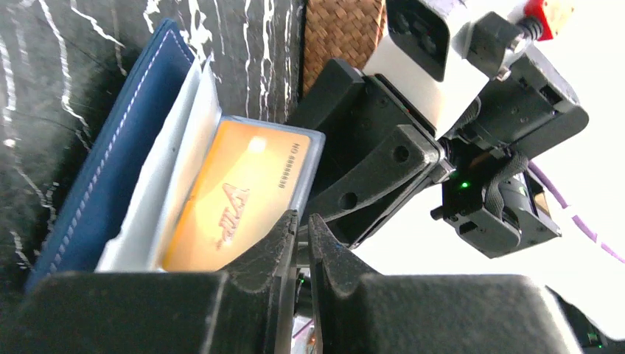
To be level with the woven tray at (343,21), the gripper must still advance 25.4 centimetres.
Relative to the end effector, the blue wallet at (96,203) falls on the left.
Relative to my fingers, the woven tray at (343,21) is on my right.
